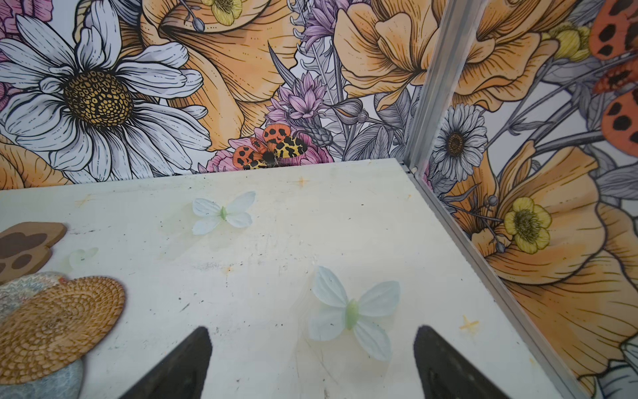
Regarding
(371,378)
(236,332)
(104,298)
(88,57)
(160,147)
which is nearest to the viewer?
(371,378)

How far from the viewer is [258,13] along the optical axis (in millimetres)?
318

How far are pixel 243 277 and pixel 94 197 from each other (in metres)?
0.33

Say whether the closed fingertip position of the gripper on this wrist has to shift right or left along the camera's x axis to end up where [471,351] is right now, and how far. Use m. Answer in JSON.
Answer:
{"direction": "right", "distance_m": 0.159}

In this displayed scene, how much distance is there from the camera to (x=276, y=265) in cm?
29.2

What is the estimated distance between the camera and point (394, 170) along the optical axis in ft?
1.43

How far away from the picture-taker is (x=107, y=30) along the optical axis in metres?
0.31

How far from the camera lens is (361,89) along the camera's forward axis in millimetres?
403

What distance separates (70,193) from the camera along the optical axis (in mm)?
403

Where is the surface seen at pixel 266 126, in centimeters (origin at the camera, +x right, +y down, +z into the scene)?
(-8.8, -15.0, 42.6)

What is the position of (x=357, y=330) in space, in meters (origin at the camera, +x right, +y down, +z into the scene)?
(0.048, 0.118, 0.237)

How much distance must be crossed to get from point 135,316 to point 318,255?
0.716ft

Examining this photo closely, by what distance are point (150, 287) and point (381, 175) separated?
392 mm

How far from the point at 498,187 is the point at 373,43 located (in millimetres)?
278

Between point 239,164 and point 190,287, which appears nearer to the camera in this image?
point 190,287

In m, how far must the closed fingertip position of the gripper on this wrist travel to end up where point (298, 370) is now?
0.15

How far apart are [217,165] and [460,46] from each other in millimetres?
468

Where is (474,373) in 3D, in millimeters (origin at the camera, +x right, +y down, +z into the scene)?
(48, 45, 66)

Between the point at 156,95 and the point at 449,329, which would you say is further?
the point at 156,95

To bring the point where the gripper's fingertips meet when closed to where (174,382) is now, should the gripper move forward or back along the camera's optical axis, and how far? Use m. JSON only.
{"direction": "back", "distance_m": 0.026}

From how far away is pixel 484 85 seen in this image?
322mm

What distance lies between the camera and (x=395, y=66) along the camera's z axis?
0.38 metres

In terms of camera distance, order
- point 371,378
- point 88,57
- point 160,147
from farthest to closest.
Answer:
point 160,147 → point 88,57 → point 371,378

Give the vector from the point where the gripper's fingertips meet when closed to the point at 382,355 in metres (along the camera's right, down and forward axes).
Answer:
(0.070, 0.083, 0.126)

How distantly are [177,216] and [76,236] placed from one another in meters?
0.14

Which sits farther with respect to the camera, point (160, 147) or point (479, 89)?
point (160, 147)

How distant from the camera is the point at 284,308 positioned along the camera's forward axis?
0.25 m
